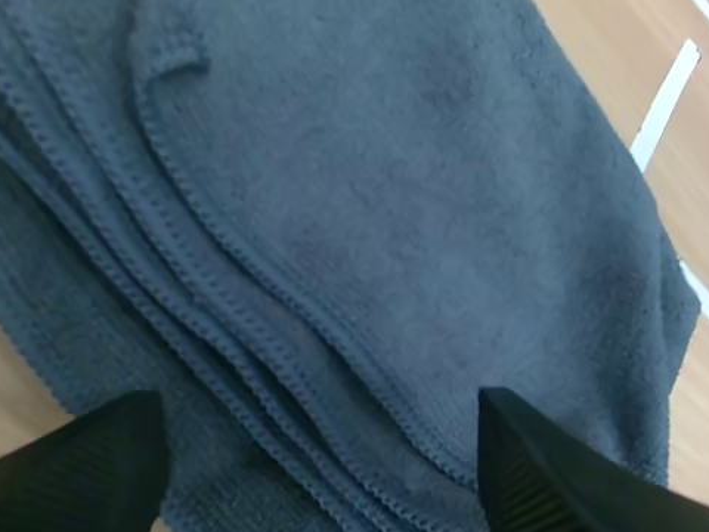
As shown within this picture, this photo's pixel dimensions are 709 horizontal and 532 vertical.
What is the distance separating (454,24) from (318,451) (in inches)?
5.20

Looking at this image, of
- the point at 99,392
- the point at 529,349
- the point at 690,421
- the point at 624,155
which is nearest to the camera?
the point at 99,392

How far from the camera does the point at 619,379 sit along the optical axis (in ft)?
0.557

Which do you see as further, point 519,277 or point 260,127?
point 519,277

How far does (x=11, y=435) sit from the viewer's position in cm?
12.0

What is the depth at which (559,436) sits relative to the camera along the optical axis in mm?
88

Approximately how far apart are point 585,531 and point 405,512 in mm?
77

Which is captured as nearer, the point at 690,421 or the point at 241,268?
the point at 241,268

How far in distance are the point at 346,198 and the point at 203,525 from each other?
0.270 feet

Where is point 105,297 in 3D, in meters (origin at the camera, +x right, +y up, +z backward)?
(-0.052, -0.007, -0.122)

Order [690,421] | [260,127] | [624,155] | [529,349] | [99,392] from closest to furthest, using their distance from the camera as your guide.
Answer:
[99,392] < [260,127] < [529,349] < [624,155] < [690,421]

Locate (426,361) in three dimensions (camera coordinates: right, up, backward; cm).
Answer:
(1.9, -2.5, -14.8)

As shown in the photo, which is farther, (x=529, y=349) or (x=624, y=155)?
(x=624, y=155)

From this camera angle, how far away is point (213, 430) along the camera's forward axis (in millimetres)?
126

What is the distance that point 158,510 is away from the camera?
0.117 metres

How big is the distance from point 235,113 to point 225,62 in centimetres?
1.2

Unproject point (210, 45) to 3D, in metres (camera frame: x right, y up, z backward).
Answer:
(-0.033, 0.052, -0.135)

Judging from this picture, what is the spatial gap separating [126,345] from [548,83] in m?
0.154

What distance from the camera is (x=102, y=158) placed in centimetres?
11.8

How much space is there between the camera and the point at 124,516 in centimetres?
10.3

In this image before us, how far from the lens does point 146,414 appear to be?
0.113 m

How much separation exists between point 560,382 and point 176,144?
0.122 meters

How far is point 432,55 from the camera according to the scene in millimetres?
171
